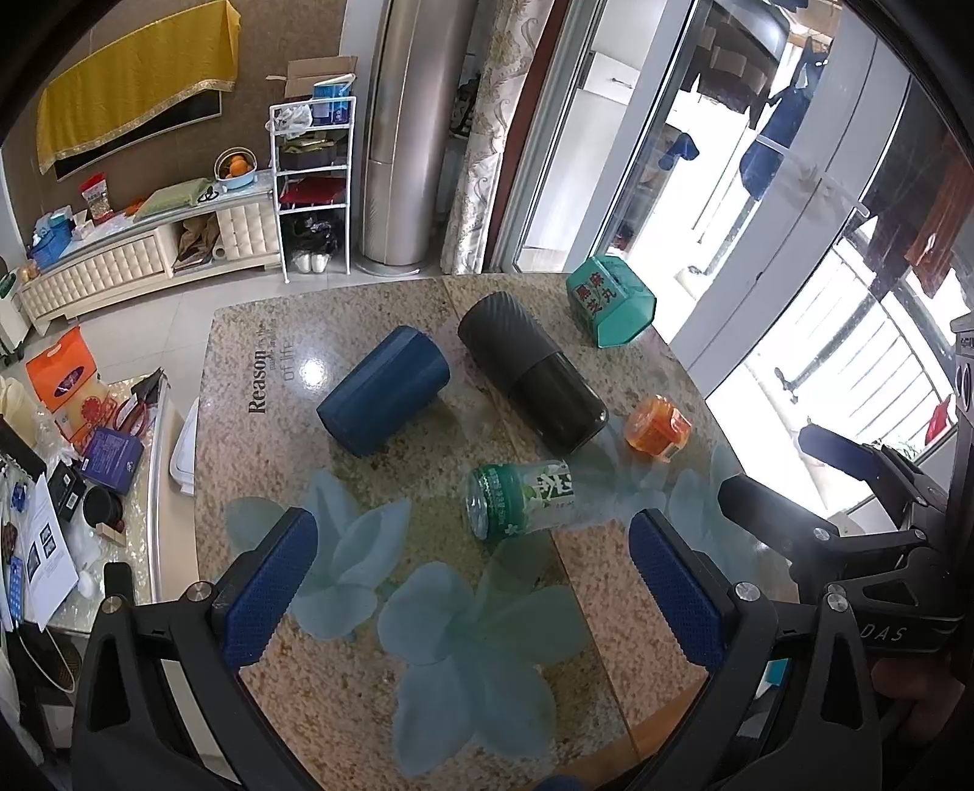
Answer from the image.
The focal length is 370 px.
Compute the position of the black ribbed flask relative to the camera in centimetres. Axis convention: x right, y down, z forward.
4.9, -3.1, 35.2
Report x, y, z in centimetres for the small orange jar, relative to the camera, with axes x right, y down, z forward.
18.6, 2.6, 35.6
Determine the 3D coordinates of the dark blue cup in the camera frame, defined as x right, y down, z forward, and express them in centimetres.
-8.1, -0.4, 31.1
